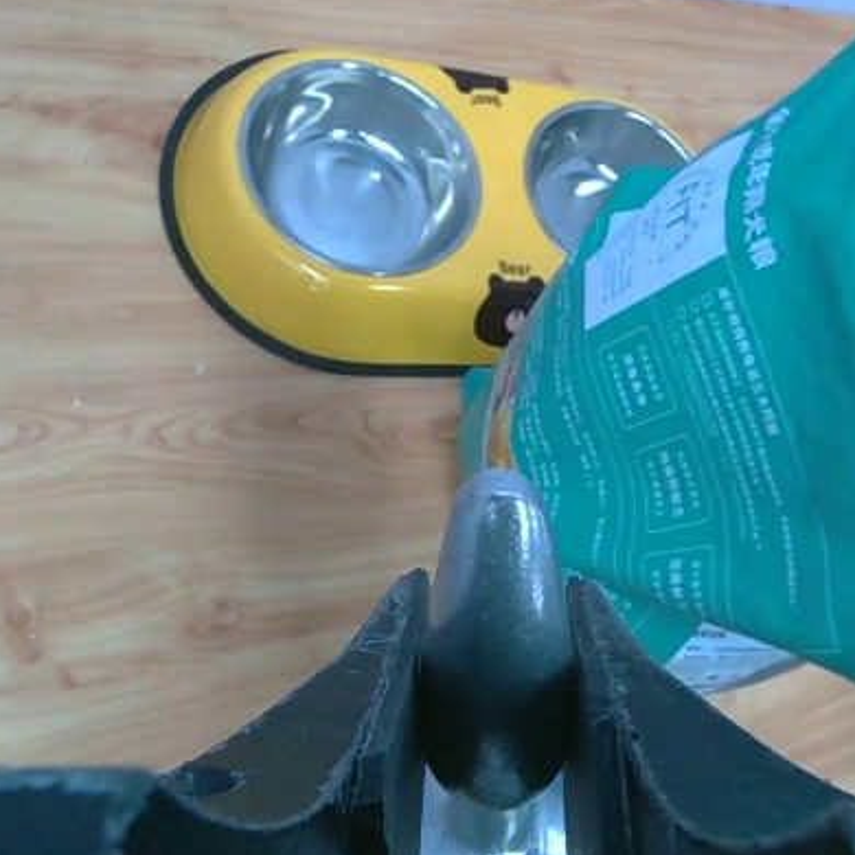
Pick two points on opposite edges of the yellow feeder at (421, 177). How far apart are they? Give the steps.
Actual span ≈ 19.0 cm
Opposite edges: (388, 371), (441, 69)
Apparent span = √((441 - 388)² + (371 - 69)²) = 307 px
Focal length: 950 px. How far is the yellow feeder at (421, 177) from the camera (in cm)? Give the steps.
Depth = focal length · actual span / apparent span = 950 · 19.0 / 307 = 58.8 cm
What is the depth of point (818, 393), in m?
0.27
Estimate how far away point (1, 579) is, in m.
0.45
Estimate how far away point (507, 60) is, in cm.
65.9
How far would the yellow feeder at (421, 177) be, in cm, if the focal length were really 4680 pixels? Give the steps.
Depth = focal length · actual span / apparent span = 4680 · 19.0 / 307 = 289.6 cm
